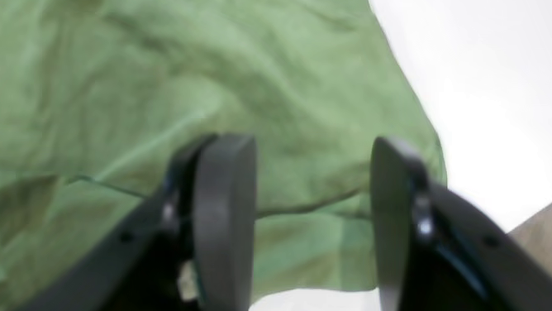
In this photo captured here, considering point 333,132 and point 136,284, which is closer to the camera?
point 136,284

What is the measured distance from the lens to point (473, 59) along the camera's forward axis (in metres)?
0.225

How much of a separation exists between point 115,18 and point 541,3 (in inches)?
8.51

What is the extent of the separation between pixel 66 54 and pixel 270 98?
11.6cm

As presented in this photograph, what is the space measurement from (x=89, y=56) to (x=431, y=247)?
230 mm

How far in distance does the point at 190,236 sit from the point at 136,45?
18.8 centimetres

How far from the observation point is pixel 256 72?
0.241 m

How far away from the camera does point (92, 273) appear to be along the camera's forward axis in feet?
0.244

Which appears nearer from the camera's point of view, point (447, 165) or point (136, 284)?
point (136, 284)

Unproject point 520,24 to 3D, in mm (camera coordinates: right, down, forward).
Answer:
(120, -64, 221)

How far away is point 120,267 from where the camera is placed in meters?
0.075

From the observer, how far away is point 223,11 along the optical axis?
0.797ft

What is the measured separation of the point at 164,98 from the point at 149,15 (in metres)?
0.043

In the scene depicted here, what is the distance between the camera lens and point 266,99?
9.45 inches

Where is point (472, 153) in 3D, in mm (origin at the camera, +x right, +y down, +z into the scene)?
(101, -1, 227)

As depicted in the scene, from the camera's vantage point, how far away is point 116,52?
0.256m

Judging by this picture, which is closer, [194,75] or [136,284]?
[136,284]

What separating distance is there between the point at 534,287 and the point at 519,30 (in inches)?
7.67

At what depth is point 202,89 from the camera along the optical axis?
24.7 centimetres

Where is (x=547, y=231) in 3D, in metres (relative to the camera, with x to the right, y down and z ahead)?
(0.557, 0.154, 0.881)

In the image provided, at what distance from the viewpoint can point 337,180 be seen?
0.234 m
